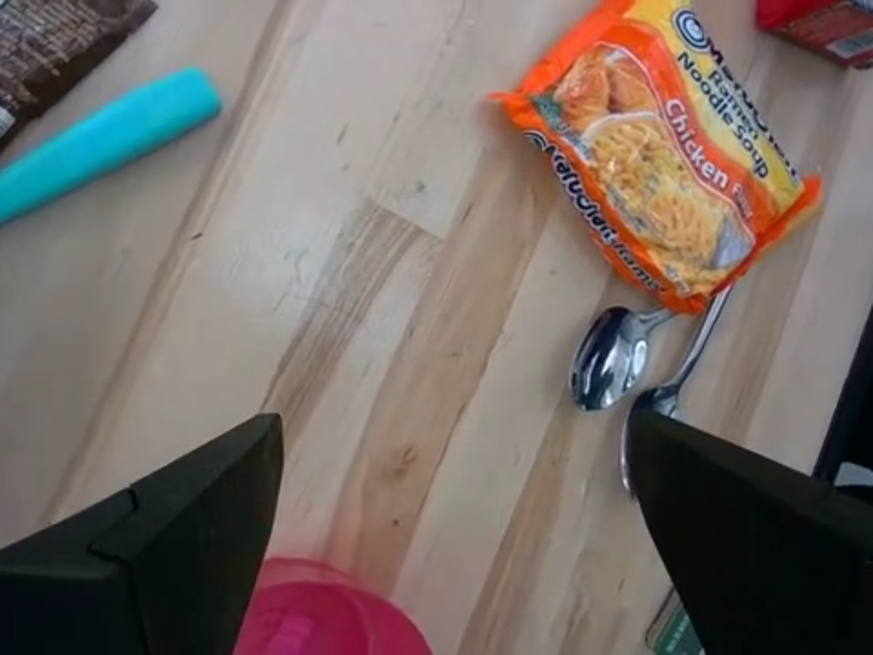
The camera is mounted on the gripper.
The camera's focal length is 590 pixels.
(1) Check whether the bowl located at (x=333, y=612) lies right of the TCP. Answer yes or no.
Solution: No
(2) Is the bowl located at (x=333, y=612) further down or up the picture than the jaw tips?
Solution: Down
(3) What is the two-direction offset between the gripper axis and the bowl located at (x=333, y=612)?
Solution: Left by 40 millimeters, down by 139 millimeters
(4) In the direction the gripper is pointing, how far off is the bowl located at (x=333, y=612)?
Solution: About 95 millimeters
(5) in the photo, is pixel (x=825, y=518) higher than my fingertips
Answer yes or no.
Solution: No
